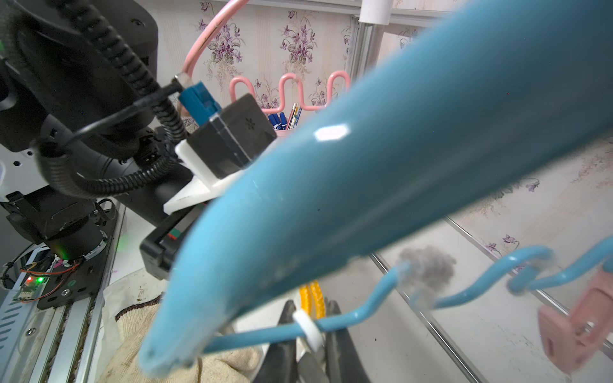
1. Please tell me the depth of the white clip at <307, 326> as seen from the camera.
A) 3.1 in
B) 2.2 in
A
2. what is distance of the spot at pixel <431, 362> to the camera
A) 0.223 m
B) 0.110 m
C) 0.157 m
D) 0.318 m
D
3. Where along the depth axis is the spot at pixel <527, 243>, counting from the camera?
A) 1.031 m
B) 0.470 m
B
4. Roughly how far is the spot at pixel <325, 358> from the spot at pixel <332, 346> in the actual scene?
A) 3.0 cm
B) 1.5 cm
B
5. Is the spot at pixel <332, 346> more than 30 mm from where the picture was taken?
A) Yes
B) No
A
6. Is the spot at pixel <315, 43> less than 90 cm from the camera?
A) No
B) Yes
B
